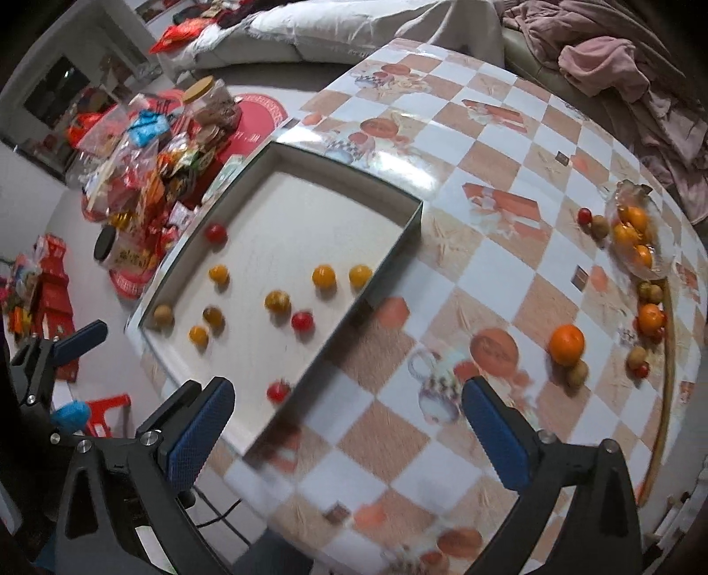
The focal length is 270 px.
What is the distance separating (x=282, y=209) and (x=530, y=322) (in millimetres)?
291

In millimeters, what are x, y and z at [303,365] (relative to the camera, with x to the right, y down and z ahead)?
(-41, 59, 249)

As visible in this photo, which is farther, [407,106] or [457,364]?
[407,106]

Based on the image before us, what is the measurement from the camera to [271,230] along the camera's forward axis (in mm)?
292

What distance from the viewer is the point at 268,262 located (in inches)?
11.10

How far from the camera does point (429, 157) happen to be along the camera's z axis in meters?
0.279

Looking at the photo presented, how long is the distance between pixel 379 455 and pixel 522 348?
166 millimetres

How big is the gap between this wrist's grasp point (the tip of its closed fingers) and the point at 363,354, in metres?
0.117

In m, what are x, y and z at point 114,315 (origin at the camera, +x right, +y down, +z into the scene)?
(-1.250, 0.073, 1.062)

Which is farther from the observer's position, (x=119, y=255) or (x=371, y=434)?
(x=119, y=255)

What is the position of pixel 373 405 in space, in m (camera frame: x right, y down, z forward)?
(0.024, 0.093, 0.233)

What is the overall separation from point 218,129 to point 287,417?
0.761 m

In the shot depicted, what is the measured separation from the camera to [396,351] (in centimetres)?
24.0

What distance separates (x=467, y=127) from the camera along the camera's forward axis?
280 mm

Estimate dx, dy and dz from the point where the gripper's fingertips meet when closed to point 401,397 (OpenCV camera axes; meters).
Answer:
(0.047, 0.049, 0.100)

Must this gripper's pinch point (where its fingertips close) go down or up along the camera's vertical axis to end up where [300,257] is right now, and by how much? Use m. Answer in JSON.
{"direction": "up", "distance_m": 0.082}

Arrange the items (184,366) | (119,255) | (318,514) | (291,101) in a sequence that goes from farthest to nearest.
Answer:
(291,101)
(119,255)
(184,366)
(318,514)

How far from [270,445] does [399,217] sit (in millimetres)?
266

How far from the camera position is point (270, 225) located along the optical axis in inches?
11.56

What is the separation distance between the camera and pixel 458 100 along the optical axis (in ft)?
0.964

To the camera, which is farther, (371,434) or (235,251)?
(235,251)

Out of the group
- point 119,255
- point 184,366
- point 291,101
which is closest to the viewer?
point 184,366

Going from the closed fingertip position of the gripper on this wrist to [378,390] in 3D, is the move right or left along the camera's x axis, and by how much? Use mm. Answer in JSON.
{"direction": "right", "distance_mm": 26}

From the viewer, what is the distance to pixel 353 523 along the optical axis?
0.203 m

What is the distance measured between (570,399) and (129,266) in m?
0.845

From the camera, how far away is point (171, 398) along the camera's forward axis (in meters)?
0.117

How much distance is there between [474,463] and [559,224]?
10.59 inches
